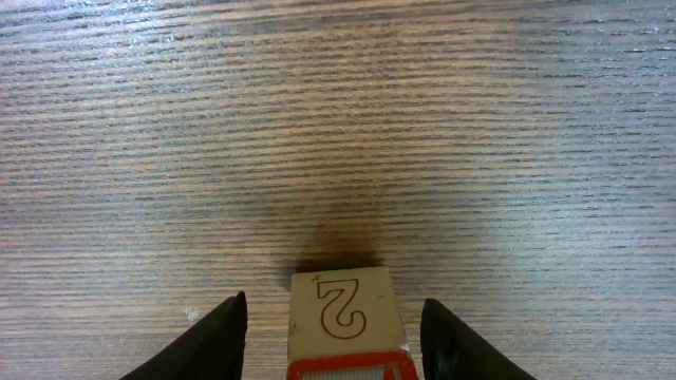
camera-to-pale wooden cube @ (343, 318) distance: 90mm
